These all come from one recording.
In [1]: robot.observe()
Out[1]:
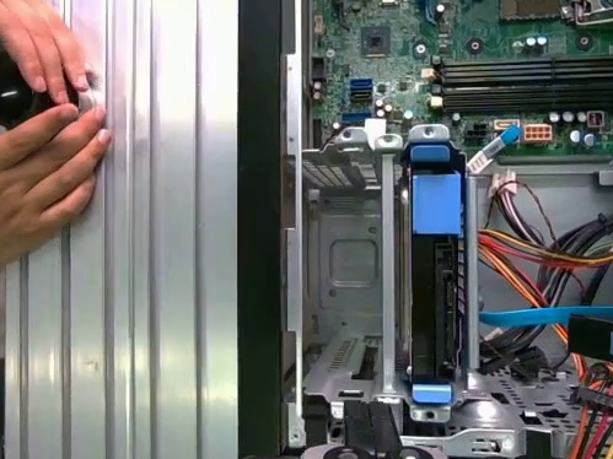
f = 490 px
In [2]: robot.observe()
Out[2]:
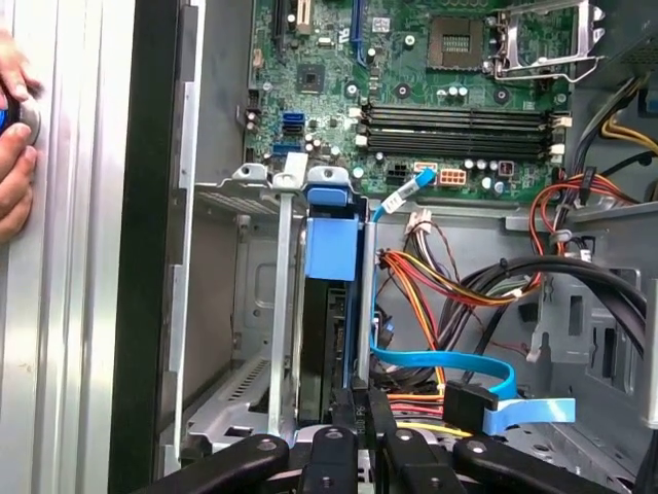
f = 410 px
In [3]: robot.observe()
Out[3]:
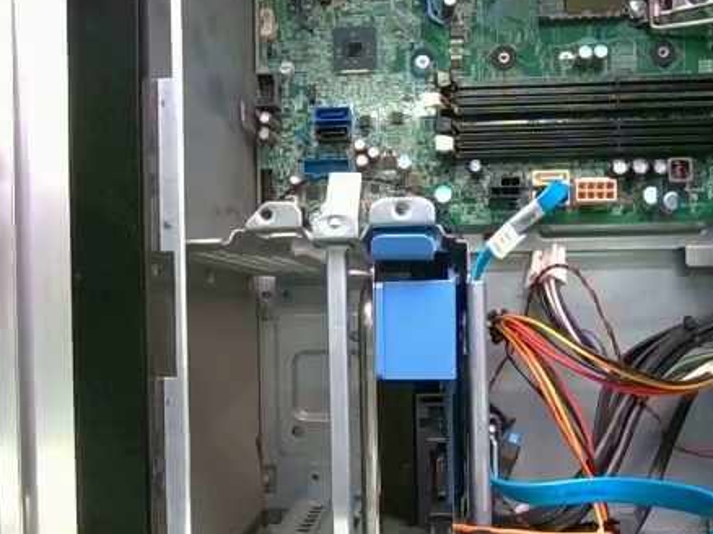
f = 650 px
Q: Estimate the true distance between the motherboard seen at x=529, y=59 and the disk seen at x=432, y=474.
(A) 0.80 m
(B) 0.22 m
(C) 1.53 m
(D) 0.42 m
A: B
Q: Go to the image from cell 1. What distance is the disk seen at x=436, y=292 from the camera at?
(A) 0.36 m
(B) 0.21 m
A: B
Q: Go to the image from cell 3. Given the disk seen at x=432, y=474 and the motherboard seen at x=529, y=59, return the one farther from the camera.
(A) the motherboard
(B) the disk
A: A
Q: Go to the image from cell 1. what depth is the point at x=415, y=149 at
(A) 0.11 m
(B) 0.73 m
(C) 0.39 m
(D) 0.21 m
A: D
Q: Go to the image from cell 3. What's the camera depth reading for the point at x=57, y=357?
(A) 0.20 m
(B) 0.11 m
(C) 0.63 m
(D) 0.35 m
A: D
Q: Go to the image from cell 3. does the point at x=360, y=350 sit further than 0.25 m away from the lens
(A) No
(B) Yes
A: A
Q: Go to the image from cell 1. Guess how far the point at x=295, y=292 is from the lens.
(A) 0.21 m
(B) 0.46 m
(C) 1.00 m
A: A
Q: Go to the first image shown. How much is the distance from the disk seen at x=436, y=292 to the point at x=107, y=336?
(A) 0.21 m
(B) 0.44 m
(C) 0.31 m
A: C
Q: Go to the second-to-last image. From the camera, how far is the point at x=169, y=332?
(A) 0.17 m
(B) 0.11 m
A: A
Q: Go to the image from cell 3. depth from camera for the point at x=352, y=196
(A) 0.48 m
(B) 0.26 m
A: B
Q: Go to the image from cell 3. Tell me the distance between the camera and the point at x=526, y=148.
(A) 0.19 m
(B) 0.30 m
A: B
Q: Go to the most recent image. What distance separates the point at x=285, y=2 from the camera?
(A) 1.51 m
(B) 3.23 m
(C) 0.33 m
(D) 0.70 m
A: C
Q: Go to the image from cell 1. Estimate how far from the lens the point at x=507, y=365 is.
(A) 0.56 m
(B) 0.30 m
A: B
